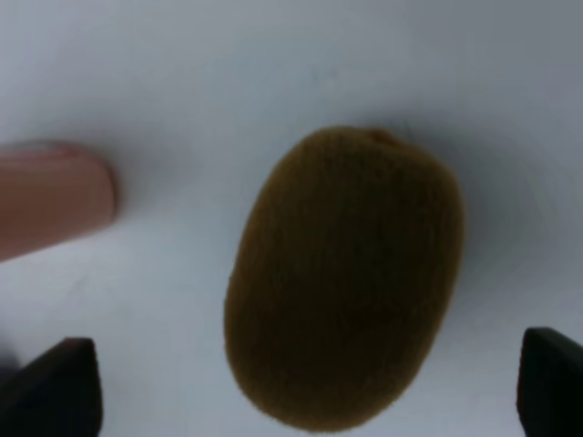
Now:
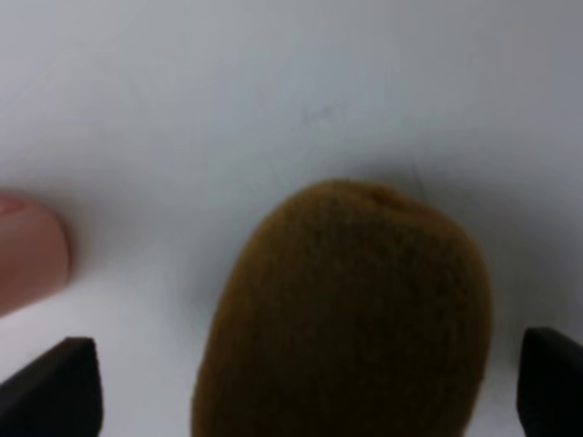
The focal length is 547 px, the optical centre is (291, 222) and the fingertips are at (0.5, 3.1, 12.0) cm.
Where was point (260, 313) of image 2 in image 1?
[282, 225]
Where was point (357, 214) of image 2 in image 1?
[359, 145]
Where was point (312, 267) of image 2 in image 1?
[324, 185]
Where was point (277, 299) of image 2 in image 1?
[297, 212]
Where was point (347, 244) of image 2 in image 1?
[351, 168]
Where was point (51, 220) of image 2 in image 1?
[100, 165]
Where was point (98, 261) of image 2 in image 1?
[141, 201]
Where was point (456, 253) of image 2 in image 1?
[436, 176]
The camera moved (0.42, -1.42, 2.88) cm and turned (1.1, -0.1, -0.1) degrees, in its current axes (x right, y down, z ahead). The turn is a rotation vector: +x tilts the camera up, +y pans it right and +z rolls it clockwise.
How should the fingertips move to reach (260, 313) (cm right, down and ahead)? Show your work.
Match in image 1: (282, 225)
Lens distortion: small
Corrected for the turn = (282, 225) rotated by (-1.1, 0.1, 0.1) degrees = (283, 235)
Parallax in y = 235 - 313 = -78 px
Pixels from centre = 235 - 222 = 13 px
Depth = (focal length × move down - pixels from centre × move ahead) / parallax = (547 × (-1.42) - 13 × 2.88) / (-78) = (-776.74 - 37.44) / (-78) = -814.18 / (-78) = 10.4 cm
Right of the camera = (x - centre x) × depth / focal length = (260 - 291) × 10.4 / 547 = -0.6 cm
Down from the camera = (y - centre y) × depth / focal length = (313 - 222) × 10.4 / 547 = 1.7 cm
From the fingertips = (right, down, depth) - fingertips = (-0.6, 1.7, 10.4) - (0.5, 3.1, 12.0) = (-1.1, -1.4, -1.6) cm
If I closed now, would that point be between the fingertips? no
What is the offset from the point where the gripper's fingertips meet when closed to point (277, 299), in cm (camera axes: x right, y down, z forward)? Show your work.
Match in image 1: (297, 212)
Lens distortion: small
Corrected for the turn = (297, 212) rotated by (-1.1, 0.1, 0.1) degrees = (298, 223)
Parallax in y = 223 - 299 = -76 px
Pixels from centre = 223 - 222 = 1 px
Depth = (focal length × move down - pixels from centre × move ahead) / parallax = (547 × (-1.42) - 1 × 2.88) / (-76) = (-776.74 - 2.88) / (-76) = -779.62 / (-76) = 10.3 cm
Right of the camera = (x - centre x) × depth / focal length = (277 - 291) × 10.3 / 547 = -0.3 cm
Down from the camera = (y - centre y) × depth / focal length = (299 - 222) × 10.3 / 547 = 1.4 cm
From the fingertips = (right, down, depth) - fingertips = (-0.3, 1.4, 10.3) - (0.5, 3.1, 12.0) = (-0.8, -1.7, -1.7) cm
If I closed now, would that point be between the fingertips? no
